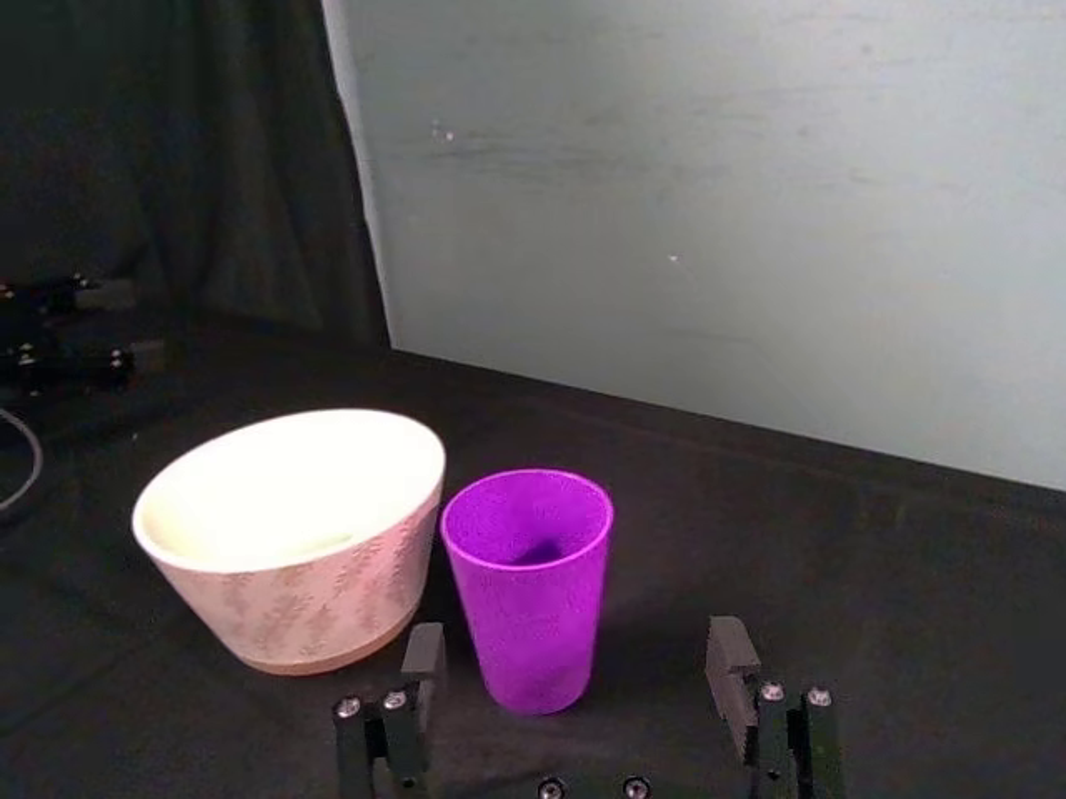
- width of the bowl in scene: 11 centimeters.
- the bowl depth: 24 centimeters.
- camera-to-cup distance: 23 centimeters.
